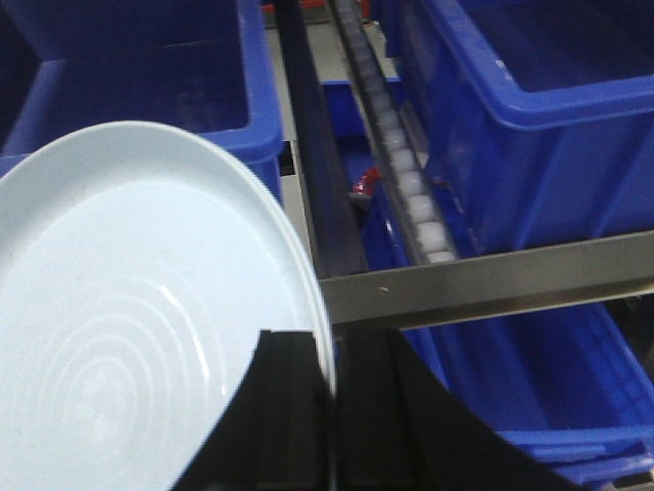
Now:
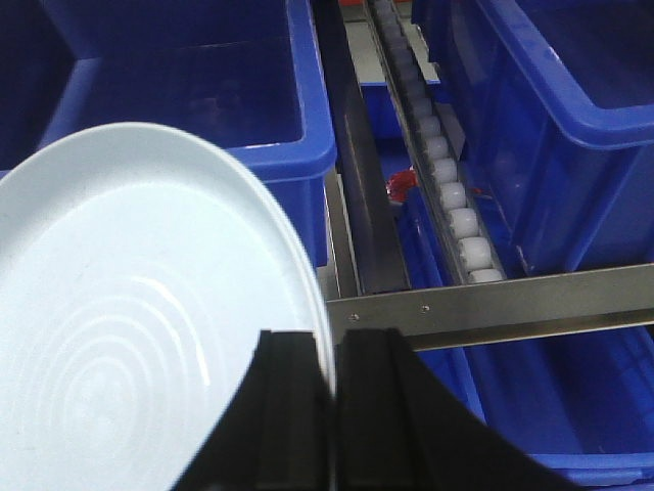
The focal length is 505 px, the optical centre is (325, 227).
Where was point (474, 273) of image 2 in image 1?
[430, 255]
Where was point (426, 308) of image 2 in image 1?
[385, 289]
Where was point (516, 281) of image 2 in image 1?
[467, 261]
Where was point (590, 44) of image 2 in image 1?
[540, 37]
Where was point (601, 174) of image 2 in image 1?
[534, 155]
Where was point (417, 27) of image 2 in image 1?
[377, 24]
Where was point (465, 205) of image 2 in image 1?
[422, 192]
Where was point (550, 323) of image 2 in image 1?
[503, 301]
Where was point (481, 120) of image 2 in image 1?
[433, 110]
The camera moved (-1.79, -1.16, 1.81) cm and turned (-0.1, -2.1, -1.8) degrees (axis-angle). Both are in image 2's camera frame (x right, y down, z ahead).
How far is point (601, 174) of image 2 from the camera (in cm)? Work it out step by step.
In image 1: (534, 155)
Lens distortion: small
With the camera's turn undone = (534, 155) rotated by (0.1, 2.1, 1.8) degrees = (558, 160)
Parallax in x = 558 - 601 = -43 px
Pixels from centre = 558 - 325 = 233 px
Depth = (focal length * move right - pixels from centre * move ahead) / parallax = (505 * (-1.79) - 233 * 1.81) / (-43) = (-903.95 - 421.73) / (-43) = -1325.68 / (-43) = 30.8 cm
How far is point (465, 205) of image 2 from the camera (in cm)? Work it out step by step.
In image 1: (422, 192)
Lens distortion: small
With the camera's turn undone = (422, 192) rotated by (0.1, 2.1, 1.8) degrees = (442, 194)
Parallax in x = 442 - 465 = -23 px
Pixels from centre = 442 - 325 = 117 px
Depth = (focal length * move right - pixels from centre * move ahead) / parallax = (505 * (-1.79) - 117 * 1.81) / (-23) = (-903.95 - 211.77) / (-23) = -1115.72 / (-23) = 48.5 cm
